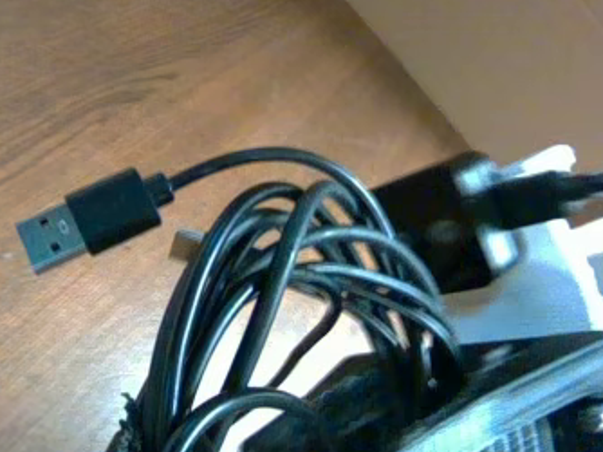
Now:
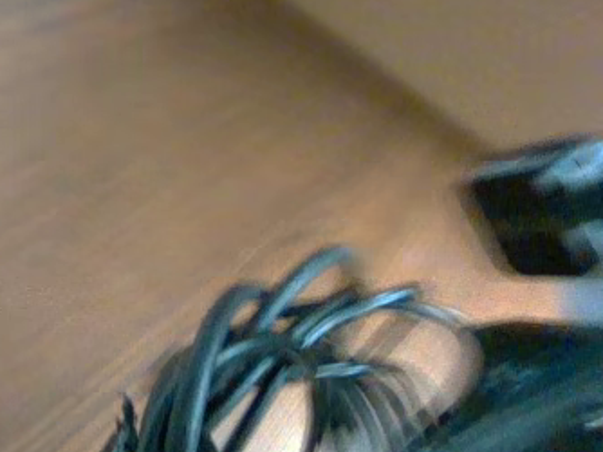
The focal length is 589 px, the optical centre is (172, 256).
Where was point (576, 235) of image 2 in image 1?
moved
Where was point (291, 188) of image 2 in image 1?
[140, 41]
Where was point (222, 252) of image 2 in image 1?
[32, 98]
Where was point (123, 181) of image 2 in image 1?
out of view
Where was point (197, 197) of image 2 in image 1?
[15, 30]
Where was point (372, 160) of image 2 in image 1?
[248, 28]
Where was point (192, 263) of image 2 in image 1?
out of view
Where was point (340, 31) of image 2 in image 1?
out of view
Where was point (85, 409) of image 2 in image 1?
out of view
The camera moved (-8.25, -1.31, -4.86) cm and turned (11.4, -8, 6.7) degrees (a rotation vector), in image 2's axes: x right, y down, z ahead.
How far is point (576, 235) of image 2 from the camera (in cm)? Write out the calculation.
Match in image 1: it moved, so can't triangulate
Depth by eye ≈ 18.5 cm
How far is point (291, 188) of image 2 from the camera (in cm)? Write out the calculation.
Match in image 1: (140, 41)
Lens distortion: small
With the camera's turn undone = (140, 41) rotated by (-11.4, 8, -6.7) degrees = (205, 166)
Shift in x = 205 − 291 = -86 px
Pixels from centre = 205 − 172 = 33 px
Depth = (focal length × move right − pixels from centre × move ahead) / shift = (589 × (-8.25) − 33 × (-4.86)) / (-86) = (-4859.25 − (-160.38)) / (-86) = -4698.87 / (-86) = 54.6 cm
